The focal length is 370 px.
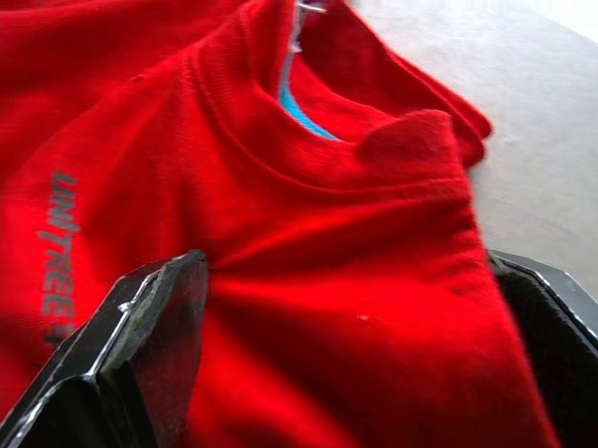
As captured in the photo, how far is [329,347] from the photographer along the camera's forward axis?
79mm

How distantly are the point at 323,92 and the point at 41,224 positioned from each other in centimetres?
10.0

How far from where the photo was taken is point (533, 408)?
6.3 cm

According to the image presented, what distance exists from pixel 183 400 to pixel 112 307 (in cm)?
2.5

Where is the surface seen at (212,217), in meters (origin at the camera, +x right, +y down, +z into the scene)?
(-0.023, -0.002, 0.099)

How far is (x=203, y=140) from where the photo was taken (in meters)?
0.103

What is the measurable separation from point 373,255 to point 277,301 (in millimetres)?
26

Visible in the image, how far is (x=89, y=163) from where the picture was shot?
113 millimetres

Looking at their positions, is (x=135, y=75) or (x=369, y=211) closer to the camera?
(x=369, y=211)

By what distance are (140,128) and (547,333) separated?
0.382ft

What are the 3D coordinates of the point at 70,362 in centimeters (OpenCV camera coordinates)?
(-3.5, 2.1, 5.5)

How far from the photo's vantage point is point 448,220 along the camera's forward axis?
0.079 meters

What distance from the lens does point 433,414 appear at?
66mm

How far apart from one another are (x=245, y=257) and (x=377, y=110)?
0.245ft

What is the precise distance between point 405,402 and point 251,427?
0.035m

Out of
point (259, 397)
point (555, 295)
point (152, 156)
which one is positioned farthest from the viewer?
point (152, 156)

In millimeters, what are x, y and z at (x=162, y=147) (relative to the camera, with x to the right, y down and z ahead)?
(-39, -22, 105)

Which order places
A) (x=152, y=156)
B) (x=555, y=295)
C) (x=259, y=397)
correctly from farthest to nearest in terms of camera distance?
(x=152, y=156) > (x=259, y=397) > (x=555, y=295)

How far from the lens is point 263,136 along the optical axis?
10.3 centimetres

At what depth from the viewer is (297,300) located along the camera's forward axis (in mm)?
86

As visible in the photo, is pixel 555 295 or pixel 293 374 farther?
pixel 293 374

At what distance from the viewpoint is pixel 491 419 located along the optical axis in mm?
63

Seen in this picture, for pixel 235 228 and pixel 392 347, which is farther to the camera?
pixel 235 228
